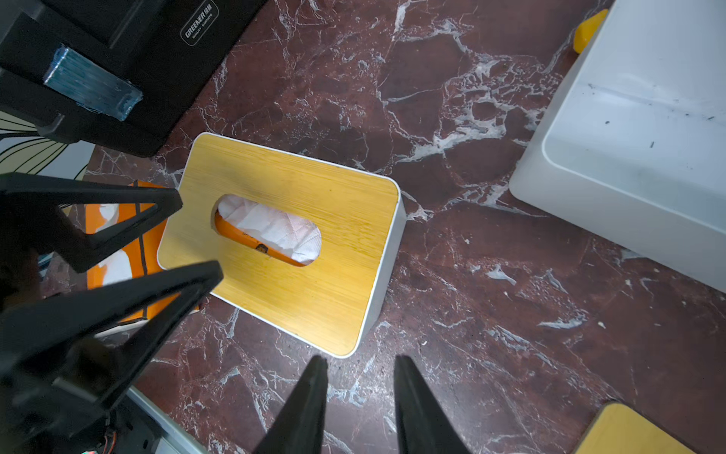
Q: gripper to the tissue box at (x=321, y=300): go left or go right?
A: left
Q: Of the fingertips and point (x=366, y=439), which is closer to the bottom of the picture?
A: point (x=366, y=439)
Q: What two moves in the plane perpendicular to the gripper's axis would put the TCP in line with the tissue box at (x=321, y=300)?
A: left by 2.8 cm and down by 4.7 cm
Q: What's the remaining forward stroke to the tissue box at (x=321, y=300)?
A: 8.6 cm
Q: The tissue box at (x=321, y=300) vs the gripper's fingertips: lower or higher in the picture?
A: higher
